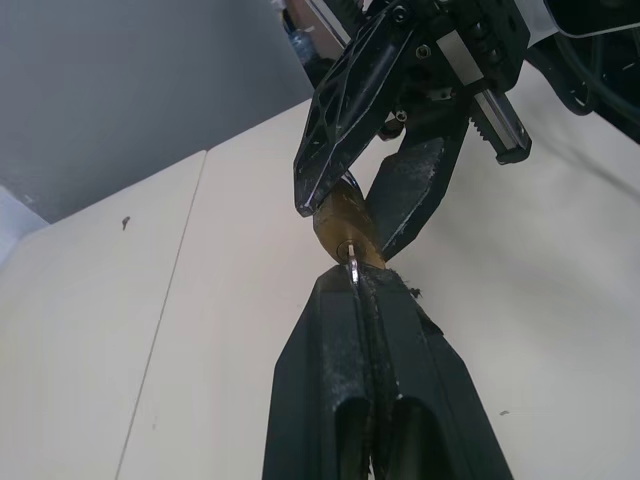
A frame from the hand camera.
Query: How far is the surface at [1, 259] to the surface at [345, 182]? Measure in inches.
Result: 31.2
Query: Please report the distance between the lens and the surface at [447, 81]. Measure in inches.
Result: 5.1
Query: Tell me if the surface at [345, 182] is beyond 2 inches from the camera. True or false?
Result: true
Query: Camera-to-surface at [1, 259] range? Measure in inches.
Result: 26.4
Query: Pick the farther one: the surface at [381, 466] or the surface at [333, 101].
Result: surface at [333, 101]
